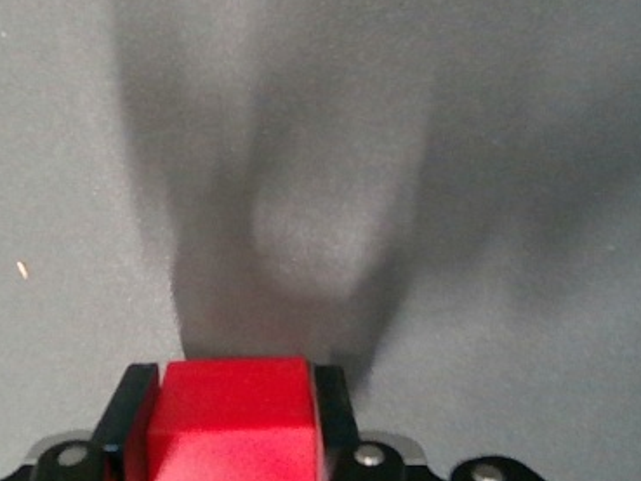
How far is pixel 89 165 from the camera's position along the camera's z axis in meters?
0.151

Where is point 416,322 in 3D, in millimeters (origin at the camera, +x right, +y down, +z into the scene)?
(22, 19, 163)

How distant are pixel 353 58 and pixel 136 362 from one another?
9.7 centimetres

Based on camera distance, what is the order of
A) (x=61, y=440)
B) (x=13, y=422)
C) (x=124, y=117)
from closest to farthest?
(x=61, y=440) → (x=124, y=117) → (x=13, y=422)

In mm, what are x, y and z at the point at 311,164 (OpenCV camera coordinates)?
(-2, -17, 146)

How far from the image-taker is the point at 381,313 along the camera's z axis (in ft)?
0.533

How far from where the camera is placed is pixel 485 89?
136 mm

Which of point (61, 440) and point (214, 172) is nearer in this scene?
point (61, 440)

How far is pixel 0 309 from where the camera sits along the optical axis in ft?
0.565

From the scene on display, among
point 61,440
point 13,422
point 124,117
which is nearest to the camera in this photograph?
point 61,440

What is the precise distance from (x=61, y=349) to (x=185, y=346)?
34mm

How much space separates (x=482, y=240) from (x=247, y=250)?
5.3 cm

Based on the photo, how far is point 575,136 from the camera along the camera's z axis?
0.139 metres

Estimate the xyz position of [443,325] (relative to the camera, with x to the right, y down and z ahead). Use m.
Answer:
(0.028, 0.020, 0.163)

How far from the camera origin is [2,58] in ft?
0.460

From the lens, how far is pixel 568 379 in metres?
0.167

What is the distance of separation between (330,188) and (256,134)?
20 millimetres

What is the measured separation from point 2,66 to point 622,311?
149 mm

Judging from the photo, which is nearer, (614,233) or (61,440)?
(61,440)

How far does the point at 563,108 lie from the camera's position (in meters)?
0.136

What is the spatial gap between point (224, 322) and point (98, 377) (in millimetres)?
41

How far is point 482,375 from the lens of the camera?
0.552ft

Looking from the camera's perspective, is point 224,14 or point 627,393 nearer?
point 224,14
